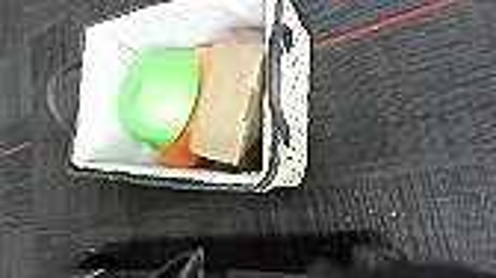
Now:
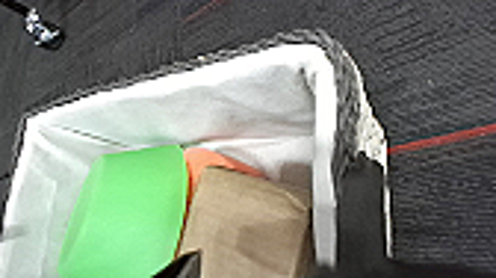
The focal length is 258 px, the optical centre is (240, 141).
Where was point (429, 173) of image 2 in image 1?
[330, 58]
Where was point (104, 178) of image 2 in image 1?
[152, 62]
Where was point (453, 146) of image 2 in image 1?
[342, 43]
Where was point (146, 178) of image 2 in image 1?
[176, 62]
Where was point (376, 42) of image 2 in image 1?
out of view
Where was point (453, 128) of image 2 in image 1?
[343, 34]
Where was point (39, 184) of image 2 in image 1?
[99, 75]
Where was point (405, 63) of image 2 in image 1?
out of view
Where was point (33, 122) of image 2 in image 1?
[92, 32]
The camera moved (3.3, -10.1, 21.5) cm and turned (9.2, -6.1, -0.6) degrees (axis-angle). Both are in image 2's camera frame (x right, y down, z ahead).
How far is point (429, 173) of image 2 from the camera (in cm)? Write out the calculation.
In image 1: (330, 58)
Lens distortion: small
Corrected for the turn = (330, 58) rotated by (-9.2, 6.1, 0.6) degrees = (359, 100)
Parallax in y = 100 − 173 = -73 px
Pixels from centre = 100 − 141 = -41 px
Depth = (focal length × move down − pixels from centre × move ahead) / parallax = (258 × (-10.1) − (-41) × 21.5) / (-73) = (-2605.8 − (-881.5)) / (-73) = -1724.3 / (-73) = 23.6 cm
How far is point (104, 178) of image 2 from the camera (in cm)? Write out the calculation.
In image 1: (152, 62)
Lens distortion: small
Corrected for the turn = (152, 62) rotated by (-9.2, 6.1, 0.6) degrees = (185, 106)
Parallax in x = 185 − 104 = 81 px
Pixels from centre = 185 − 240 = -55 px
Depth = (focal length × move right − pixels from centre × move ahead) / parallax = (258 × 3.3 − (-55) × 21.5) / 81 = (851.4 − (-1182.5)) / 81 = 2033.9 / 81 = 25.1 cm
